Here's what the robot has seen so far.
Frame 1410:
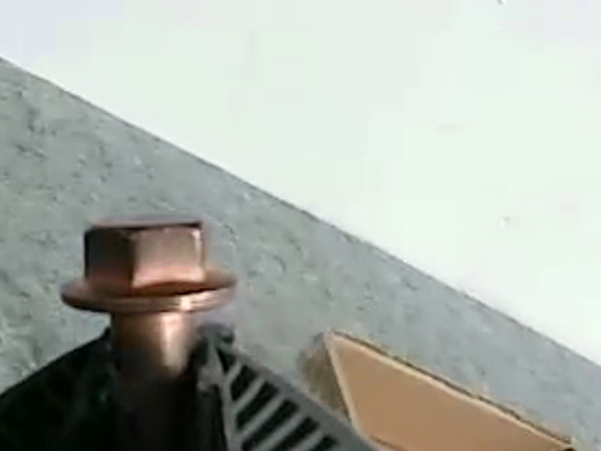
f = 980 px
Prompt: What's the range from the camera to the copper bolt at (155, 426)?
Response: 11.5 centimetres

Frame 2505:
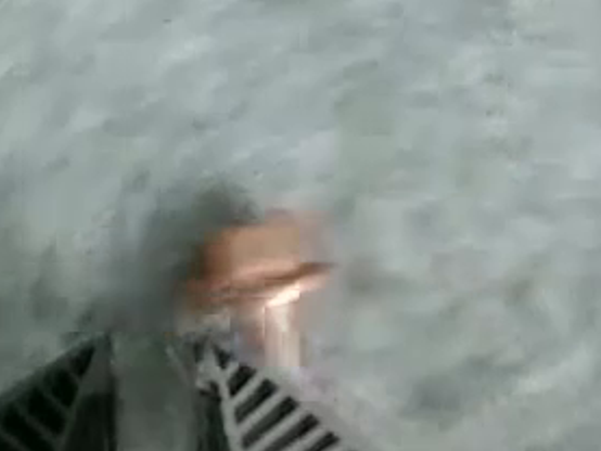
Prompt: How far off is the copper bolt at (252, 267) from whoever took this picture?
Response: 11.4 centimetres

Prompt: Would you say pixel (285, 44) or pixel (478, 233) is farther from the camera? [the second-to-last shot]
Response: pixel (478, 233)

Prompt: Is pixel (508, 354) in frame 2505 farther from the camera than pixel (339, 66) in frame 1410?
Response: no

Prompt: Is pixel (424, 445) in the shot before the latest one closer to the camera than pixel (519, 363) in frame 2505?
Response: no

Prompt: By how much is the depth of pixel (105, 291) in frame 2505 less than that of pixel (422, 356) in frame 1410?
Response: 40.0 centimetres

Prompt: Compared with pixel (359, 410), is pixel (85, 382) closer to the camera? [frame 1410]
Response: yes

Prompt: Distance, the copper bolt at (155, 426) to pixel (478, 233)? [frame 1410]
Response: 51.9 centimetres

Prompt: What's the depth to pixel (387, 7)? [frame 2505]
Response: 13.4 centimetres

